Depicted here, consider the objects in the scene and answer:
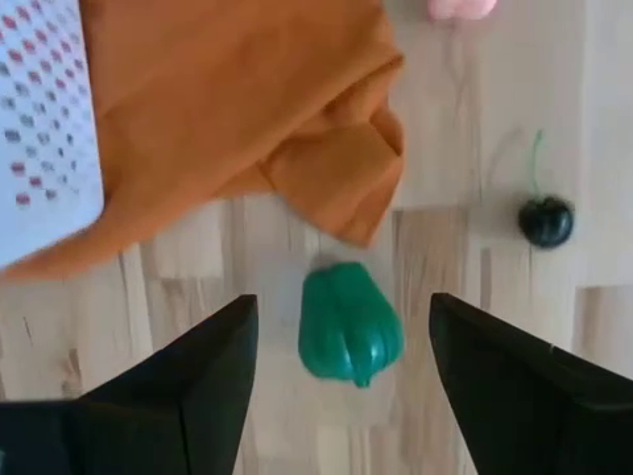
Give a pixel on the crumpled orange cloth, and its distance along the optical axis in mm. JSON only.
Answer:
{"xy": [235, 91], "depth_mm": 196}

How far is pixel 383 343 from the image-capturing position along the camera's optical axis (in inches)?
7.26

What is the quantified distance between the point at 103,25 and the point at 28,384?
19.9 centimetres

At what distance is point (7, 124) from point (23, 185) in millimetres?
21

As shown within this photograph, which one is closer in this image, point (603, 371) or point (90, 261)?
point (603, 371)

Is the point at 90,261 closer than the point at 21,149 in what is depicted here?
No

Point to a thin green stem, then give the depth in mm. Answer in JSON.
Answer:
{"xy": [534, 161], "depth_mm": 209}

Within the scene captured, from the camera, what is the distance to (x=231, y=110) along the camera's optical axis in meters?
0.196

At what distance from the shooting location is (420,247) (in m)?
0.218

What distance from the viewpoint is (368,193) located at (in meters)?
0.199

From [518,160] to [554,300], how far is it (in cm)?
7.4

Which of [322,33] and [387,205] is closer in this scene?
[322,33]

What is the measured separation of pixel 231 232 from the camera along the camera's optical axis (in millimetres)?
221

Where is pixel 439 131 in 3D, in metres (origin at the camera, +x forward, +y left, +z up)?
(0.208, -0.060, 0.052)

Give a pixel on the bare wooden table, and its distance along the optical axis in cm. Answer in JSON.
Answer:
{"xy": [617, 157], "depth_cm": 20.6}

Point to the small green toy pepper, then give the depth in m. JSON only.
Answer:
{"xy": [350, 323], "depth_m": 0.185}

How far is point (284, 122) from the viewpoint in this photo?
18.8 cm

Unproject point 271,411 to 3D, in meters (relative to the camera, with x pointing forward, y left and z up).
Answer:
(0.236, 0.025, -0.096)

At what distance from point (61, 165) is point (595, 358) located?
271 millimetres

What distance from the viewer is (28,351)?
0.776 ft

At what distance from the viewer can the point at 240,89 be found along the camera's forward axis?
0.641 ft
